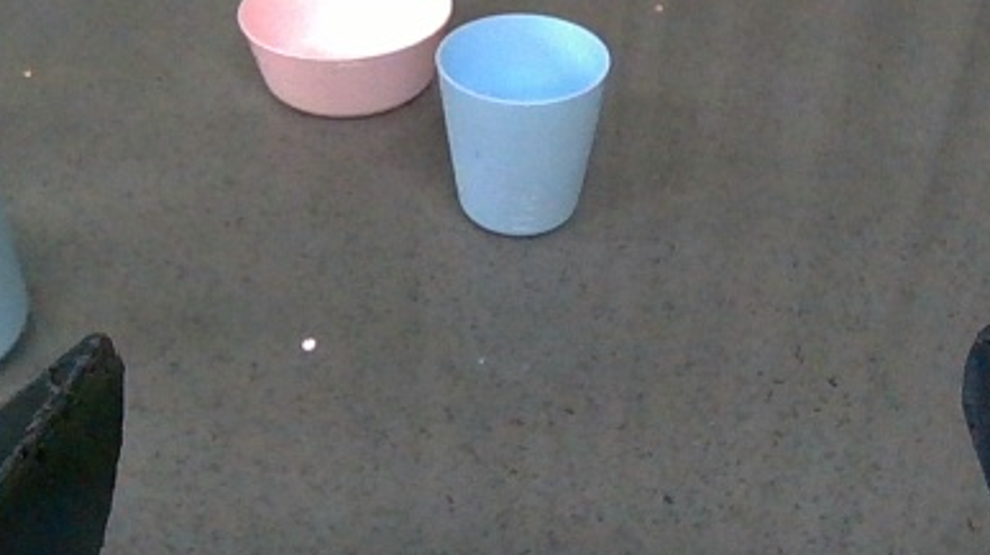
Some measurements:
**Question:** I'd like the distance from the camera to the cup at (520, 78). Give it in mm. Number only.
**Answer:** 497

